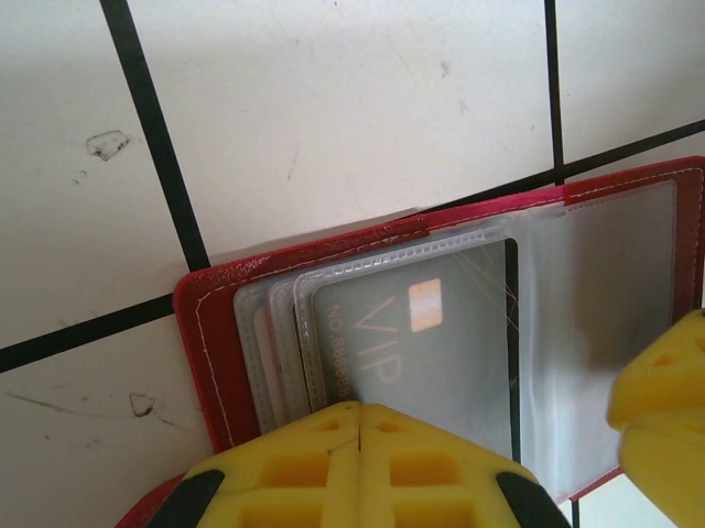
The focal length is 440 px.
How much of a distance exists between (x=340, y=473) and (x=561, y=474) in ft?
0.336

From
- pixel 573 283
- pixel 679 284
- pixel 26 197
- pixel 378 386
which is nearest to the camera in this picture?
pixel 26 197

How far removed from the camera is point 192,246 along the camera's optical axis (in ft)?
0.270

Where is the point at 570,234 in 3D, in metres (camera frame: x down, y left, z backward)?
(-0.009, -0.060, -0.118)

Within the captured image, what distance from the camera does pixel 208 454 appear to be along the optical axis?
0.302ft

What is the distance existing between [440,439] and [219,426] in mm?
44

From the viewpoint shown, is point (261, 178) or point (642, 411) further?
point (642, 411)

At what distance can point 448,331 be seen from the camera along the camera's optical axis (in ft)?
0.333

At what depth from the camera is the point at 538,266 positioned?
113 millimetres

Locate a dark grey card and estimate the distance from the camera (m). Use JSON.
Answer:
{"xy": [430, 352], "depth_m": 0.100}

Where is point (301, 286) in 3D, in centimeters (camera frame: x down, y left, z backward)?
(0.4, 1.0, -8.4)

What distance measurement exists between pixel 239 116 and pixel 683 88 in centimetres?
14.6

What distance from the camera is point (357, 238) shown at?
93 millimetres

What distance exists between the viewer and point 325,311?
87mm

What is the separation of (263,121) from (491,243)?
2.30 inches

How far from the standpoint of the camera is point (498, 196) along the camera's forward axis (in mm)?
114

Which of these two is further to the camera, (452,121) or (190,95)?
(452,121)

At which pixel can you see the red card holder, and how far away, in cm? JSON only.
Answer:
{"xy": [202, 363], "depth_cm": 8.3}

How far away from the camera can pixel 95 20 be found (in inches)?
2.71
